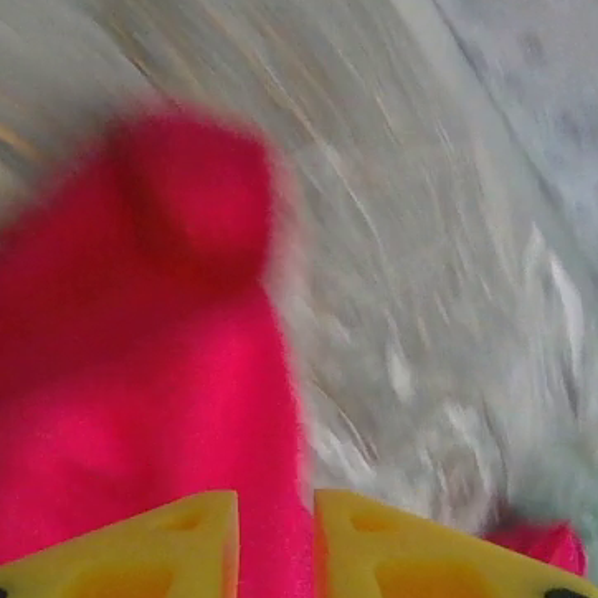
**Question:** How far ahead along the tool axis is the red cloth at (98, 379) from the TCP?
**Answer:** ~6.1 centimeters

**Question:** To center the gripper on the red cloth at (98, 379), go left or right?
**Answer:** left

